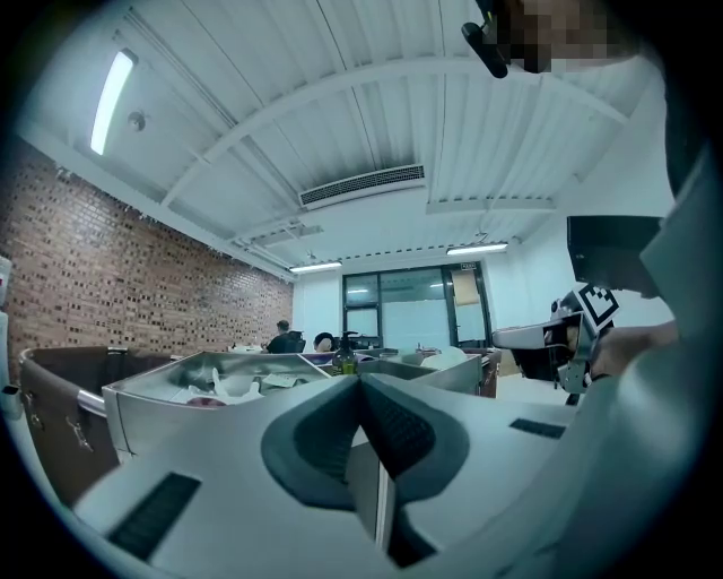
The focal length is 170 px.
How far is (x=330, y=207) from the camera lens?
2395 millimetres

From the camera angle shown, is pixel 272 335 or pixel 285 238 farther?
pixel 272 335

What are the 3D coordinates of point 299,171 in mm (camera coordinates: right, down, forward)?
(-991, -1722, 2172)

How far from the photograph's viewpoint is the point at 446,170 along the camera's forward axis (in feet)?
7.23

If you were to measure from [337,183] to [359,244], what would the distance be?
8.051ft

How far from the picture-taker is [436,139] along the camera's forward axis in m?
1.71

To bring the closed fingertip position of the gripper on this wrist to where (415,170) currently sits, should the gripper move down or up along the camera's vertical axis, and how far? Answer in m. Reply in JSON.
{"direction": "up", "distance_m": 1.487}

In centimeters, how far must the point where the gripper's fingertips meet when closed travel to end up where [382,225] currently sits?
314.4

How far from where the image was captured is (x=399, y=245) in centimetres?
461.1

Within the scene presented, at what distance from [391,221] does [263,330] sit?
4.51 meters

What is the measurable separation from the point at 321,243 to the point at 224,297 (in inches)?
107.73

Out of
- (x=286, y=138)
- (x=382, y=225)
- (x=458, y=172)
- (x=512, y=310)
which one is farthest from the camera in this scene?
(x=512, y=310)

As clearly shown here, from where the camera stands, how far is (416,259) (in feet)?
17.11

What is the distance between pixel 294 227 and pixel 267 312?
2764 mm

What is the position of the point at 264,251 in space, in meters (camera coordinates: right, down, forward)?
(-2.657, -0.914, 4.044)

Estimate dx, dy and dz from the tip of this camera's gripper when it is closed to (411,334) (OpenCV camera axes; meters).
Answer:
(1.379, 1.406, 4.898)

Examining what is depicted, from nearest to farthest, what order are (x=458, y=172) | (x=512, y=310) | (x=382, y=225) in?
(x=458, y=172)
(x=382, y=225)
(x=512, y=310)

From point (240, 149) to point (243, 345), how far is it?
4197 mm

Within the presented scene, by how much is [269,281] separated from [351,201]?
3960 millimetres

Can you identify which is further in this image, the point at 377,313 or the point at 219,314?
the point at 377,313

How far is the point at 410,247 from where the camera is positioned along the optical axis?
4.67 m

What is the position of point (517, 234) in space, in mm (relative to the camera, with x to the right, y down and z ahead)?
(4257, -1457, 3751)

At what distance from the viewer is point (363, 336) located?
5306mm

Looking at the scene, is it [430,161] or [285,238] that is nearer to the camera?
[430,161]

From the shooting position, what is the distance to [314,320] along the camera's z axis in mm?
5626

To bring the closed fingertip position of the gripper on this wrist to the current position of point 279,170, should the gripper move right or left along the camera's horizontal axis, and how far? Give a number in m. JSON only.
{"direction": "left", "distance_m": 1.301}

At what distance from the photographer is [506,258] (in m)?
4.29
